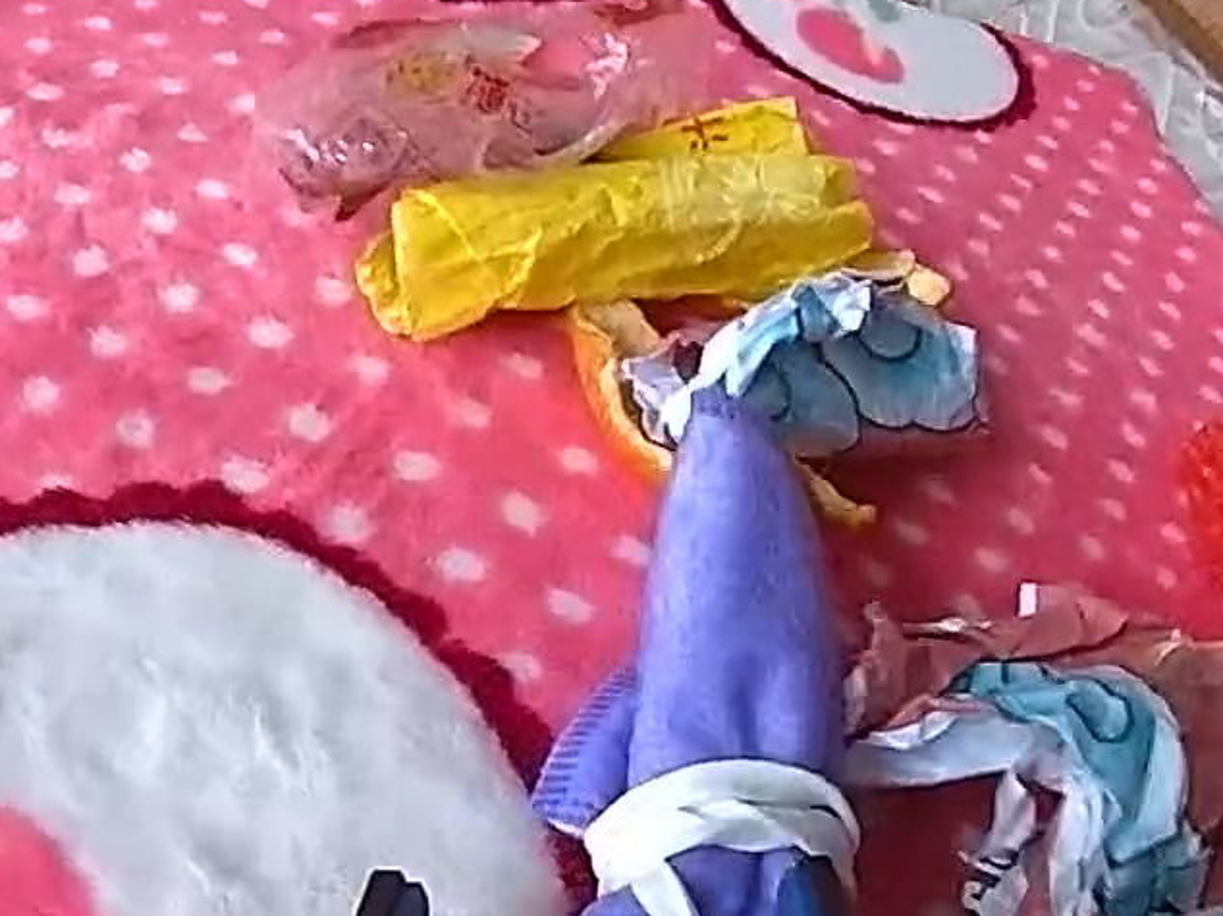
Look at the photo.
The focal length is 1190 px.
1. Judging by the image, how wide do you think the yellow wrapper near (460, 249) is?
2.4 cm
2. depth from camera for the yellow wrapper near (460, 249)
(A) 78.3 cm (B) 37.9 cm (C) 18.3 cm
(C) 18.3 cm
